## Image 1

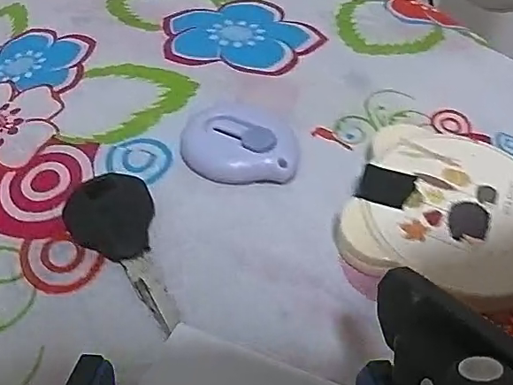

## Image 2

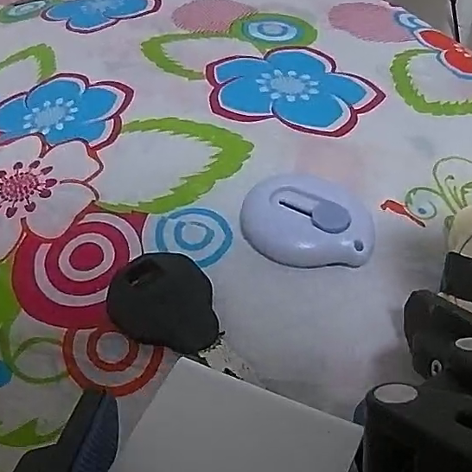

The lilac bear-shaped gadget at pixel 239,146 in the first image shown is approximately 4 centimetres in width.
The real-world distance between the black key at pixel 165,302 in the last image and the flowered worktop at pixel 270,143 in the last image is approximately 9 centimetres.
